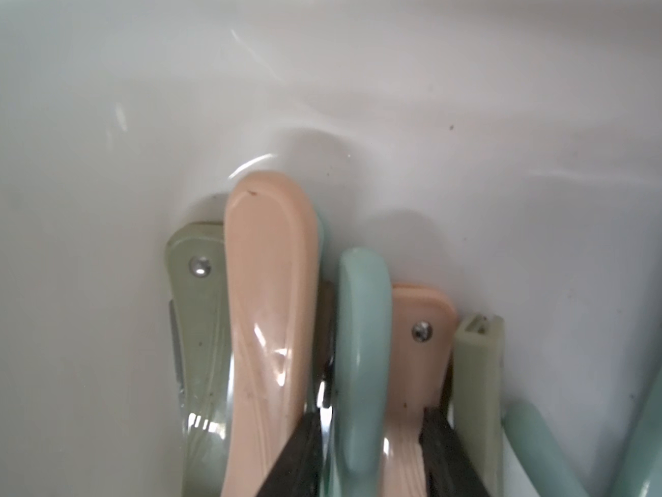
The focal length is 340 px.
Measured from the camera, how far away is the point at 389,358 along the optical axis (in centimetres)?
9.7

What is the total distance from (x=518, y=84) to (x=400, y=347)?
7.2 cm

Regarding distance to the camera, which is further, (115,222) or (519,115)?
(115,222)

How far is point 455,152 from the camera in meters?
0.087

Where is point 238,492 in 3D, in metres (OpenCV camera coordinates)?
(-0.026, 0.067, 0.107)

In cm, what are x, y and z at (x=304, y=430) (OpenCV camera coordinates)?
(-0.6, 4.1, 8.7)

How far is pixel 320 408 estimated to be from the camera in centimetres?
10.2

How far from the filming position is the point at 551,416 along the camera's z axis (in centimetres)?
9.6

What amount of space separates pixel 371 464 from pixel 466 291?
49 mm

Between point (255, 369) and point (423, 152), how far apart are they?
2.79 inches

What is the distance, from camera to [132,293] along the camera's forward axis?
0.403 feet

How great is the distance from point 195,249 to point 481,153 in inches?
3.25

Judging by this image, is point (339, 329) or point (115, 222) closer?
point (339, 329)

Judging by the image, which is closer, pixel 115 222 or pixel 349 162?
pixel 349 162

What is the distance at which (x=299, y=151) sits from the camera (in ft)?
0.319

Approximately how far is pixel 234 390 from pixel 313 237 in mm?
46

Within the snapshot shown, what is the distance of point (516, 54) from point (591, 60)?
0.057 ft

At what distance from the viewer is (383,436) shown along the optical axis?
0.090 metres

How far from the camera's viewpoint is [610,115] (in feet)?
0.248

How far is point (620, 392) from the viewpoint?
0.089 metres

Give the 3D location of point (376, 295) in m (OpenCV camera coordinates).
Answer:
(0.012, 0.011, 0.089)
